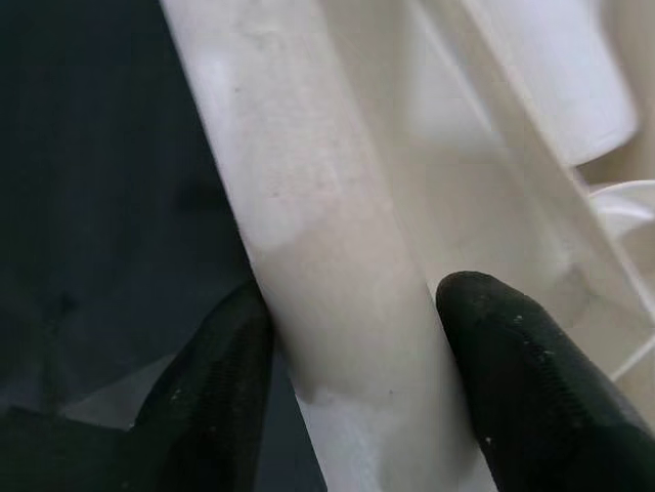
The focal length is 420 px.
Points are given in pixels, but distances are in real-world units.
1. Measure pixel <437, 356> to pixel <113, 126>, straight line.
13 cm
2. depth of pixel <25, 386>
17 cm
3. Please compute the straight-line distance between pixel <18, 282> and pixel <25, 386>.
4 cm
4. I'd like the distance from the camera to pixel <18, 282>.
16 cm
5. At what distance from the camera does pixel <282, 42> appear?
8 cm
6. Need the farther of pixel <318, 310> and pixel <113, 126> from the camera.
pixel <113, 126>
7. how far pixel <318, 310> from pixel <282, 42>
5 cm
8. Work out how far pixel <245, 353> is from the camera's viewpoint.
7 cm
